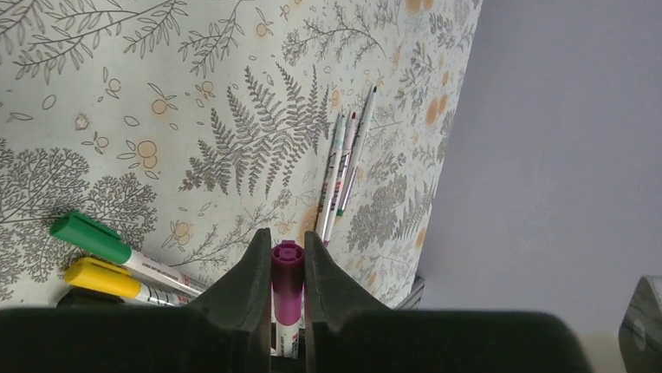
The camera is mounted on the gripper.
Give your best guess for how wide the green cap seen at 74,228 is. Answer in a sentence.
It's about 14 mm across.
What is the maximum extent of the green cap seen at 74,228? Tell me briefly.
40 mm.
